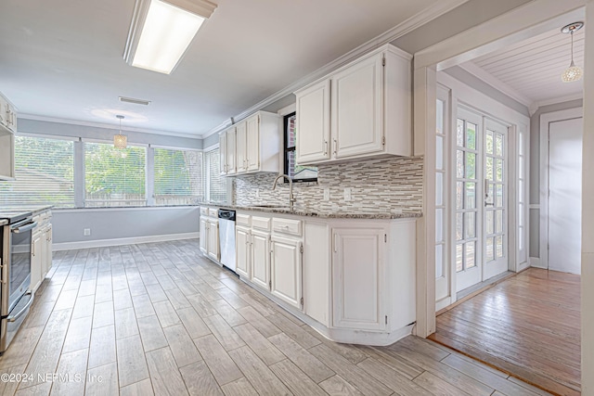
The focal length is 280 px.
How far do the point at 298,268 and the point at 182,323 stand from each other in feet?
3.49

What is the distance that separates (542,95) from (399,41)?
2773 mm

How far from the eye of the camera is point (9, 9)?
210 cm

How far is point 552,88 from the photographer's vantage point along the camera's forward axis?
3.54 metres

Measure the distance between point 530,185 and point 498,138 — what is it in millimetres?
1116

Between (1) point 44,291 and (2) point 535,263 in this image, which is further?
(2) point 535,263

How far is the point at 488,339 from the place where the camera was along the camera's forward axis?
209 cm

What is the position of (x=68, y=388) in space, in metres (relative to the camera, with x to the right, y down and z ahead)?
(-1.27, 1.06, 1.58)

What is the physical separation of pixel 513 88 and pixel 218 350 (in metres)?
4.34

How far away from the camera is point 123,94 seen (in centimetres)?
396

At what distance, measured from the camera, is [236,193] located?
17.1ft

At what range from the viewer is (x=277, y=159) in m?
3.85

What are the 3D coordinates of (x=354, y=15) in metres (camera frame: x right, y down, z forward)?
(0.44, -1.40, 2.18)

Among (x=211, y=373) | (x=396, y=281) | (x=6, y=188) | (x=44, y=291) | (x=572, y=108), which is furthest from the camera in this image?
(x=6, y=188)

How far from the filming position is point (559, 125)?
3.88 meters

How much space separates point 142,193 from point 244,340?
515 cm

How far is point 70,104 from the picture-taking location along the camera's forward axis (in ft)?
14.5

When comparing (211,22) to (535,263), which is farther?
(535,263)

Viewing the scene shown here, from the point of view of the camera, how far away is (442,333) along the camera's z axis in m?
2.19

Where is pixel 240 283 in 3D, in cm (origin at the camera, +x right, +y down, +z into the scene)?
(-67, 101, 338)

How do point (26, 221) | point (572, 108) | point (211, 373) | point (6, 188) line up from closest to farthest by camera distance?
point (211, 373) < point (26, 221) < point (572, 108) < point (6, 188)

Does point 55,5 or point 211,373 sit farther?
point 55,5

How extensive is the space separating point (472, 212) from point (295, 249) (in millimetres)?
2069
